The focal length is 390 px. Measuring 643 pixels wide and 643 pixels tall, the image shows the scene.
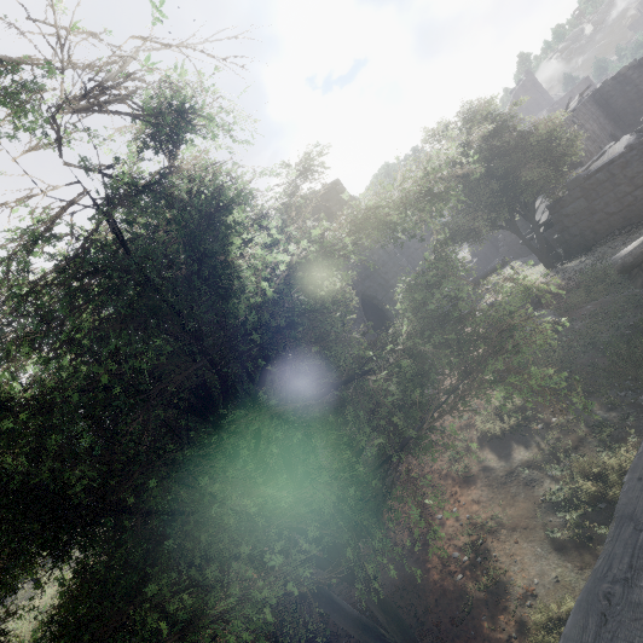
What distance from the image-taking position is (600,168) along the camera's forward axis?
565 inches

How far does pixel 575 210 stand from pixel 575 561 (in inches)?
559

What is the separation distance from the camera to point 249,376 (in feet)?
14.9

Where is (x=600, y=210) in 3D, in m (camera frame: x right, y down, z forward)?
(10.57, -4.21, 15.01)

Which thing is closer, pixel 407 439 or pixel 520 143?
pixel 407 439

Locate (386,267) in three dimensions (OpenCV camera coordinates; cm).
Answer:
(344, -291, 2096)

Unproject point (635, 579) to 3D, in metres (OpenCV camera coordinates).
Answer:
(1.66, 1.37, 2.09)

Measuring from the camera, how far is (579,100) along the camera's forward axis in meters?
26.1

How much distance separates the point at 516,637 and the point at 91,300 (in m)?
6.42

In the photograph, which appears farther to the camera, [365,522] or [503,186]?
[503,186]

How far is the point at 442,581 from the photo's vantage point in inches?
240

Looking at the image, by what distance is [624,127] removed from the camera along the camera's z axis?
2817 cm

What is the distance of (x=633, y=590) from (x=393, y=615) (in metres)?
3.31

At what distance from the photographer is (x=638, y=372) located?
25.0 ft

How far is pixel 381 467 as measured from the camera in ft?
12.5

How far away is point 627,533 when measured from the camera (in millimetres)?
2345

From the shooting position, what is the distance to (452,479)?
7880 mm

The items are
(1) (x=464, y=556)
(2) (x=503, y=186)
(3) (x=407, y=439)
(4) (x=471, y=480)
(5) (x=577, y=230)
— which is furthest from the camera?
(5) (x=577, y=230)

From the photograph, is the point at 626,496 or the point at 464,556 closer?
the point at 626,496

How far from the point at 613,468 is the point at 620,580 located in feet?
17.0

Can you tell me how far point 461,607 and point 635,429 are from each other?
13.9 ft

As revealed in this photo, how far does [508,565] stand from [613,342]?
19.5 feet

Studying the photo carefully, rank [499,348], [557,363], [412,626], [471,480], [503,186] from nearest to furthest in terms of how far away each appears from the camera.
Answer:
[499,348]
[412,626]
[471,480]
[557,363]
[503,186]
